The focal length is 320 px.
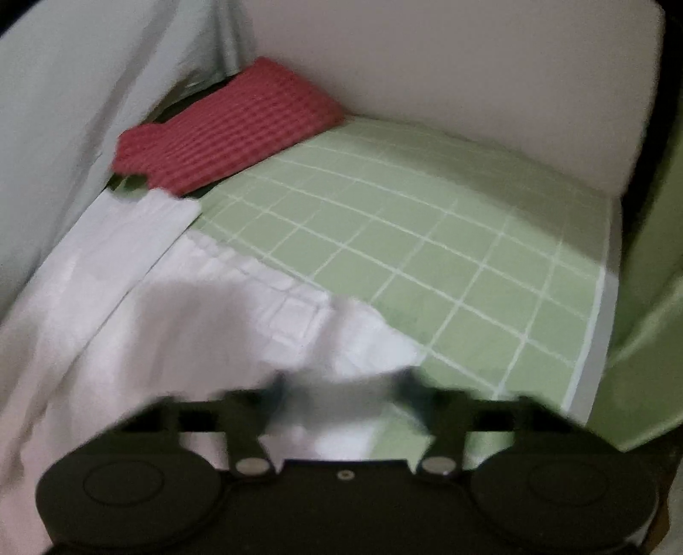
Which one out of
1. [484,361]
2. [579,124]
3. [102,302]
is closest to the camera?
[484,361]

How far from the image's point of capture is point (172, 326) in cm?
19.9

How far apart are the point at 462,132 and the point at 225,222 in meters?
0.256

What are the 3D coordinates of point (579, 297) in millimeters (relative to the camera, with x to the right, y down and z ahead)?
(147, 0, 162)

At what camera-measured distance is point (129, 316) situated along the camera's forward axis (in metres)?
0.214

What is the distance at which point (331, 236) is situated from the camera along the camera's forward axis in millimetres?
228

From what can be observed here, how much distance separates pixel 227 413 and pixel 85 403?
0.640 feet

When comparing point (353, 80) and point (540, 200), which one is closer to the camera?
point (540, 200)

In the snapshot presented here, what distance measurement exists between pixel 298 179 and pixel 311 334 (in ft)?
0.568

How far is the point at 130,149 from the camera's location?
0.308 meters

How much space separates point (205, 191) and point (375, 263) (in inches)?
8.80

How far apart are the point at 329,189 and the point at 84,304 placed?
0.888 ft

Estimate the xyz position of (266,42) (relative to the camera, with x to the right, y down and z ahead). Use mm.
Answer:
(-118, -373, 341)

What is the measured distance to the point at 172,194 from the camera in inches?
11.30

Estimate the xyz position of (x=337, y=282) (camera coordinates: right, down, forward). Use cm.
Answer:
(-0.6, -1.0, 20.0)

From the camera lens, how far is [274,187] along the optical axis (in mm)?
283

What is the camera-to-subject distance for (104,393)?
172 mm

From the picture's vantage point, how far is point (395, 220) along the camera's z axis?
22.7cm

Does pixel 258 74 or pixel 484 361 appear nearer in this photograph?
pixel 484 361

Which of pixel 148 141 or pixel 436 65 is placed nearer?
pixel 436 65

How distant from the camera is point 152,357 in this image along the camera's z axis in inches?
7.30

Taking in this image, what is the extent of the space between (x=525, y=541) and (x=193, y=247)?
0.927 ft

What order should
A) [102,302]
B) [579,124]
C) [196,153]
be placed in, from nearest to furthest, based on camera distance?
[579,124]
[102,302]
[196,153]
